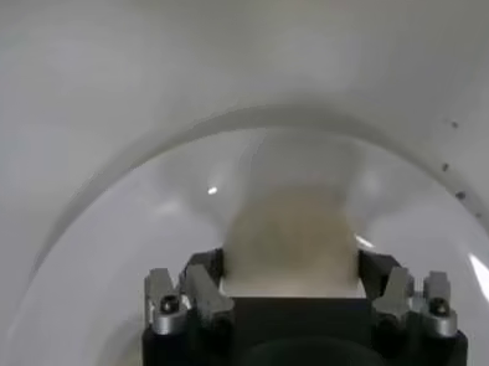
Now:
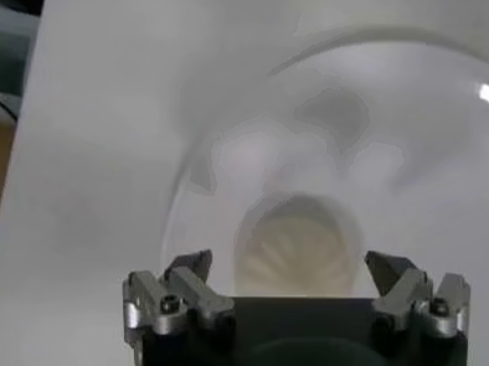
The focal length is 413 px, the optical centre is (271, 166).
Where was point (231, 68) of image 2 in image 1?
[79, 168]
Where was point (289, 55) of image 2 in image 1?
[146, 145]
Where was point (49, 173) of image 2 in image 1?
out of view
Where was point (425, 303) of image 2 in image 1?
on the gripper
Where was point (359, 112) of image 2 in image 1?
[225, 205]
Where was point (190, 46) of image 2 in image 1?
[29, 147]
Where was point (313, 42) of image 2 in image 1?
[172, 128]
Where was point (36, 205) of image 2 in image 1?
out of view
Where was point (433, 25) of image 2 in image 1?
[306, 94]
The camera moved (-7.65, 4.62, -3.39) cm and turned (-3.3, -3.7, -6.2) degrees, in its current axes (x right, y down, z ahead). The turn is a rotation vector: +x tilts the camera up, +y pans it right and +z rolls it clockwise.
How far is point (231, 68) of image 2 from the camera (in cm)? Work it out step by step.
Same point in image 1: (79, 168)
Lens distortion: small
Corrected for the turn = (79, 168) rotated by (3.3, 3.7, 6.2) degrees = (112, 126)
Parallax in x = 112 - 231 = -119 px
Pixels from centre = 112 - 271 = -159 px
Depth = (focal length · move right - pixels from centre · move ahead) / parallax = (413 · (-7.65) - (-159) · (-3.39)) / (-119) = (-3159.45 - 539.01) / (-119) = -3698.46 / (-119) = 31.1 cm
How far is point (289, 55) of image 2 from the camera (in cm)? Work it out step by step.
Same point in image 1: (146, 145)
Lens distortion: small
Corrected for the turn = (146, 145) rotated by (3.3, 3.7, 6.2) degrees = (178, 110)
Parallax in x = 178 - 289 = -111 px
Pixels from centre = 178 - 271 = -93 px
Depth = (focal length · move right - pixels from centre · move ahead) / parallax = (413 · (-7.65) - (-93) · (-3.39)) / (-111) = (-3159.45 - 315.27) / (-111) = -3474.72 / (-111) = 31.3 cm
